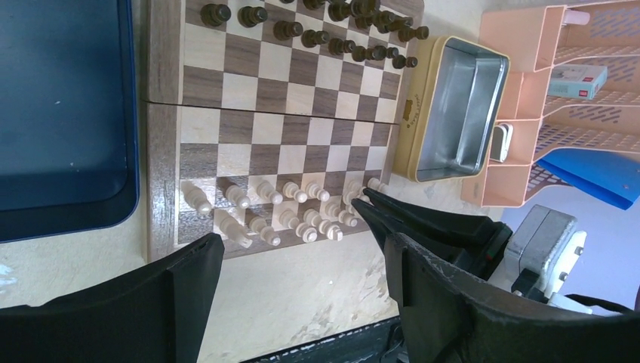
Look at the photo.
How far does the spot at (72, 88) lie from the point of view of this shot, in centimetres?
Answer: 22.2
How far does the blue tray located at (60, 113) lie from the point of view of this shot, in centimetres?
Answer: 22.2
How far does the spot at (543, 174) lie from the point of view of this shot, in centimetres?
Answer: 67.1
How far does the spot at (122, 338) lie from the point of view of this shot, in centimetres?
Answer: 7.3
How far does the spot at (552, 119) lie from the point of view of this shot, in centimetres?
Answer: 72.0
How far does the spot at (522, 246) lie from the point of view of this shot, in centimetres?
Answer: 18.3
